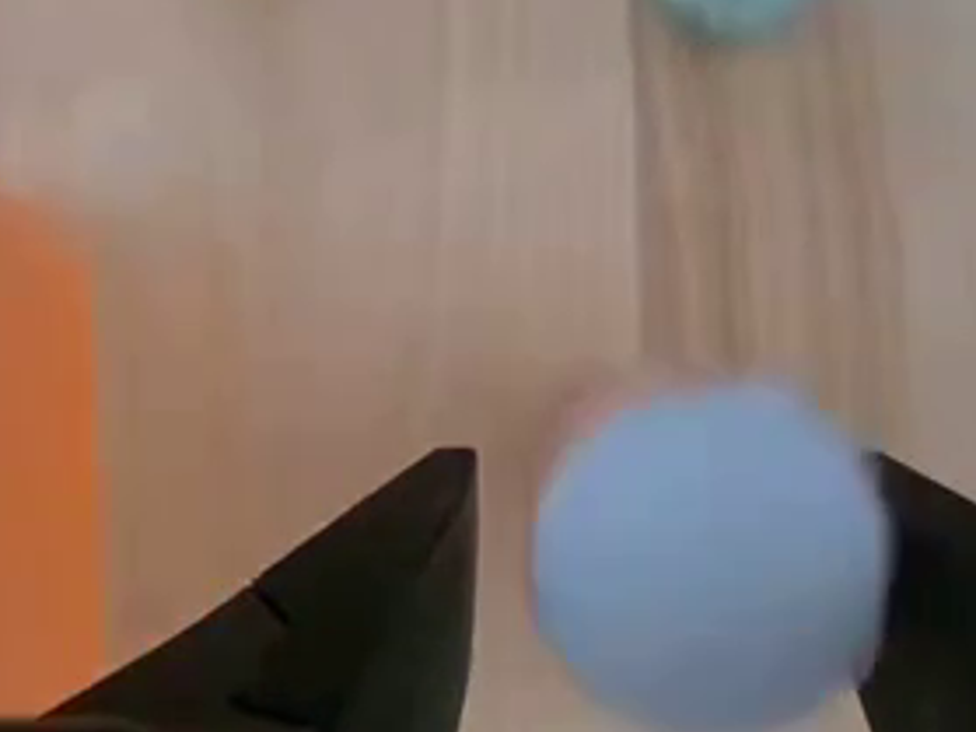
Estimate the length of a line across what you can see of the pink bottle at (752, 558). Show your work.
Real size ≈ 2.7 cm
Edges: (533, 558), (893, 558)
Apparent size = 893 - 533 = 360 px
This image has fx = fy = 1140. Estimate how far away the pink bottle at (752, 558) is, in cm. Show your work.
Distance = focal length · real size / apparent size = 1140 · 2.7 / 360 = 8.6 cm
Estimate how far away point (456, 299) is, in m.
0.146
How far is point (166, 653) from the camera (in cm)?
6.8
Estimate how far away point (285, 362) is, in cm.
14.5
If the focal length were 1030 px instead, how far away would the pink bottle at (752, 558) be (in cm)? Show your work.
Distance = focal length · real size / apparent size = 1030 · 2.7 / 360 = 7.7 cm
